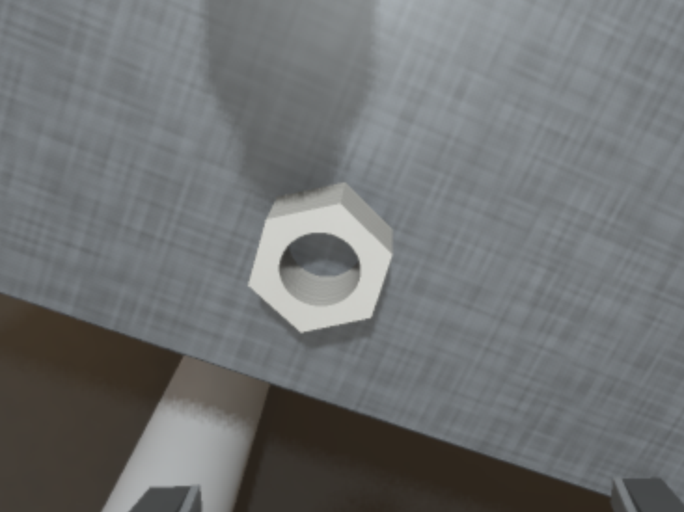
depth reading for pixel 548,270	22.5 cm
est. distance the nut at 315,291 to pixel 25,313	65.9 cm
distance pixel 658,395 to pixel 427,88	14.2 cm
